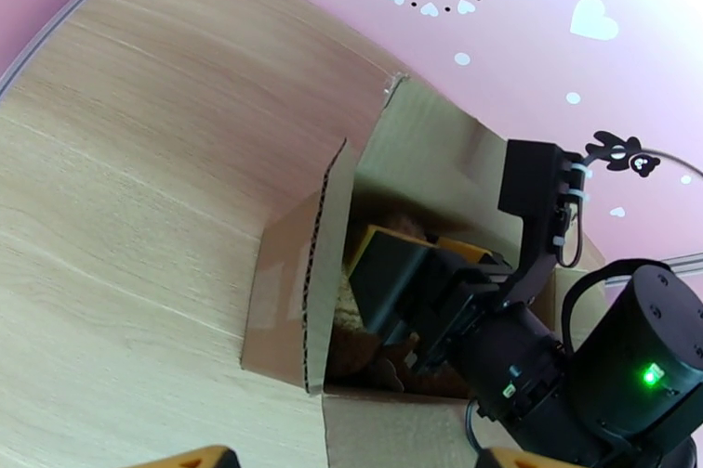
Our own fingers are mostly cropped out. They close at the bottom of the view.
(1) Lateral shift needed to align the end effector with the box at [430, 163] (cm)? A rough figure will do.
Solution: 5 cm to the right
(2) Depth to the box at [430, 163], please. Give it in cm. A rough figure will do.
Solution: 24 cm
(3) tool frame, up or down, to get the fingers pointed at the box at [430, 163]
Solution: up
